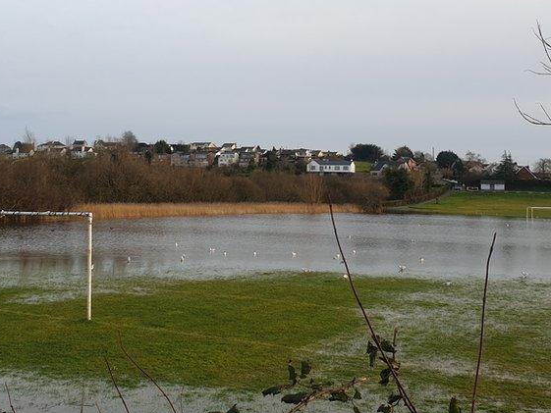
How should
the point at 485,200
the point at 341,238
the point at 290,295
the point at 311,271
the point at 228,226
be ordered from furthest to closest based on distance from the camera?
1. the point at 485,200
2. the point at 228,226
3. the point at 341,238
4. the point at 311,271
5. the point at 290,295

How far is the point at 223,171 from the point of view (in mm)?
74876

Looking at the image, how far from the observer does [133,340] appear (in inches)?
383

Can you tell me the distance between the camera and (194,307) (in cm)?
1269

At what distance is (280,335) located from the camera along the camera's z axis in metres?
10.4

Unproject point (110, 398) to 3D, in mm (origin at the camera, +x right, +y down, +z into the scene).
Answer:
(-1676, 1954, 7178)

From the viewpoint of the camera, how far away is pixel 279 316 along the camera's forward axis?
39.5ft

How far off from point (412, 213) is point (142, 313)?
53273mm

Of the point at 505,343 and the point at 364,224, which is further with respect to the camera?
the point at 364,224

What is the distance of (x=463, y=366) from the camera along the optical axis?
28.9 ft

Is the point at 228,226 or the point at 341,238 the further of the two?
the point at 228,226

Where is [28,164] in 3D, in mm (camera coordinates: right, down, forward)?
(-17182, -2938, 49674)

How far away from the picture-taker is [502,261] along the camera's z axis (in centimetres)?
2392

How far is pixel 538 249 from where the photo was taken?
2833cm

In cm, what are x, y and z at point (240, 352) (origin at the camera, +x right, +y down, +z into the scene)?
(-46, 191, 928)

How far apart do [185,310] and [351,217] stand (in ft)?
139

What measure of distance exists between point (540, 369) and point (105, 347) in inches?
216

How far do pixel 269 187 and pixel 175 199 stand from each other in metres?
10.5

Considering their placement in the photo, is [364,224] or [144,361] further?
[364,224]

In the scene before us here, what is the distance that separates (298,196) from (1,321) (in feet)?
177

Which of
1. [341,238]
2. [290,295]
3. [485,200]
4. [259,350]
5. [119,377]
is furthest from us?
[485,200]

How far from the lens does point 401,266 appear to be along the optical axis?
66.1ft

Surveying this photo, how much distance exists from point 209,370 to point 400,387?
6.57 meters
